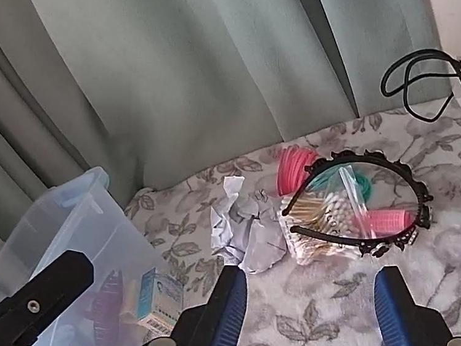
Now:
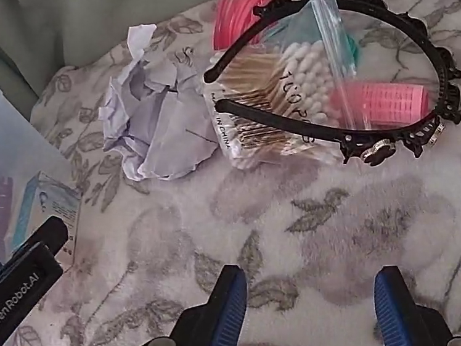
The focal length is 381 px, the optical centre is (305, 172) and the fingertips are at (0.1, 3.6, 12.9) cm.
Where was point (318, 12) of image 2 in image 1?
[343, 176]
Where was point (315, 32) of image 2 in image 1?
[342, 186]
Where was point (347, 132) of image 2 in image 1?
[362, 240]
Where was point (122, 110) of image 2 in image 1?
[229, 230]
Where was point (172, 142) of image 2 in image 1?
[258, 250]
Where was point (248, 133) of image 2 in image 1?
[307, 244]
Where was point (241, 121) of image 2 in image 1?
[303, 237]
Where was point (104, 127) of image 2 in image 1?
[213, 241]
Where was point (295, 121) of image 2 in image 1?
[334, 236]
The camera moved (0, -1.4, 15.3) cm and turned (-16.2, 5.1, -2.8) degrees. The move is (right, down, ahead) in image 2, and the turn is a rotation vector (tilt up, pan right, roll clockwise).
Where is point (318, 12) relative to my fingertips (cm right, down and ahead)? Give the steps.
Same point in image 1: (343, 176)
Lens distortion: too large to triangulate
Estimated depth ≈ 16.8 cm
Right of the camera ≈ 0.6 cm
Down from the camera ≈ -7.6 cm
From the fingertips = (right, down, depth) − fingertips = (0.6, -7.6, 16.8) − (0.1, 3.6, 12.9) = (0.5, -11.2, 3.9) cm
Would the fingertips close on that exact spot? no
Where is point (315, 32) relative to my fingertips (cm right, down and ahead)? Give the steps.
Same point in image 1: (342, 186)
Lens distortion: too large to triangulate
Estimated depth ≈ 17.3 cm
Right of the camera ≈ 0.5 cm
Down from the camera ≈ -6.7 cm
From the fingertips = (right, down, depth) − fingertips = (0.5, -6.7, 17.3) − (0.1, 3.6, 12.9) = (0.4, -10.3, 4.4) cm
Would the fingertips close on that exact spot? no
